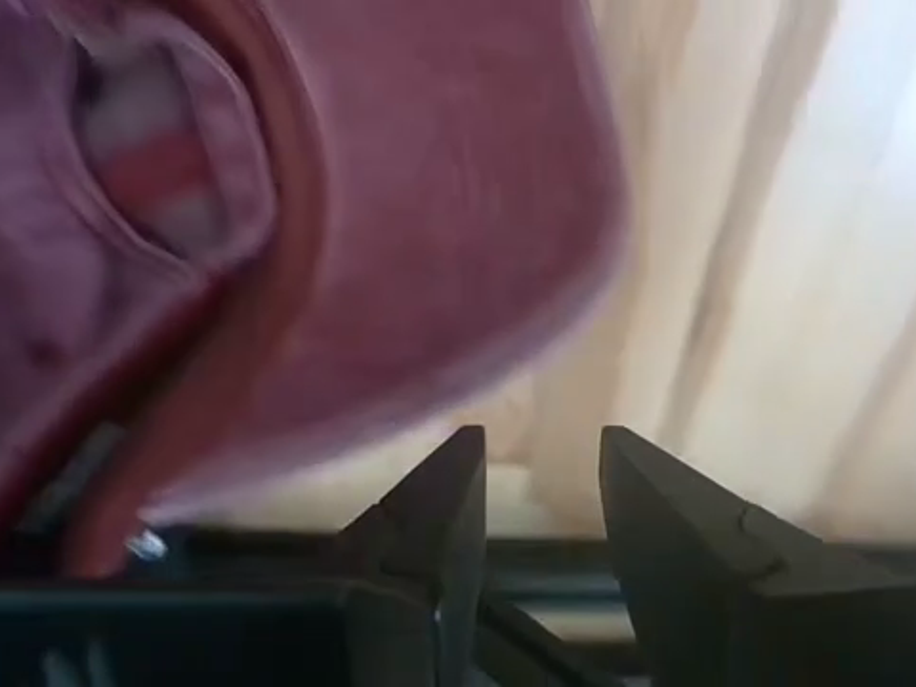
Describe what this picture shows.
A blurry close-up of a dusty pink, fabric-like item with a reddish-brown band and an opening, lying on a pale wood-grain surface, with a dark gripper's two fingers below it.
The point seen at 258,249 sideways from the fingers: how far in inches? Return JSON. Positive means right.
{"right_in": -2.7}
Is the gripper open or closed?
open
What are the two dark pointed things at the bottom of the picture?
gripper fingers
